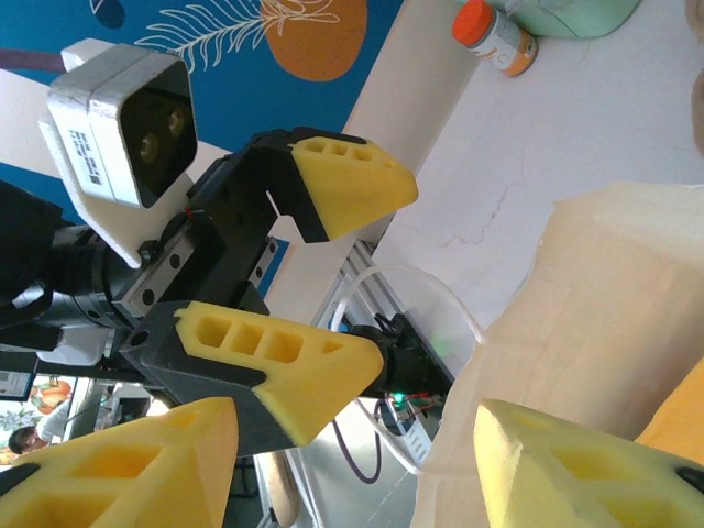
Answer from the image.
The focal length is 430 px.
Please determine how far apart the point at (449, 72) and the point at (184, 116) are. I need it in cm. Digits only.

65.2

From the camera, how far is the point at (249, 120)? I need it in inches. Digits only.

25.9

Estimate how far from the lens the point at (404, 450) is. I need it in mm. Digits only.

605

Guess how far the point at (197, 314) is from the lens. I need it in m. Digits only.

0.138

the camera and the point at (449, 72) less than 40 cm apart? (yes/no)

no

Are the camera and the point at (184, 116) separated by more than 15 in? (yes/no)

no

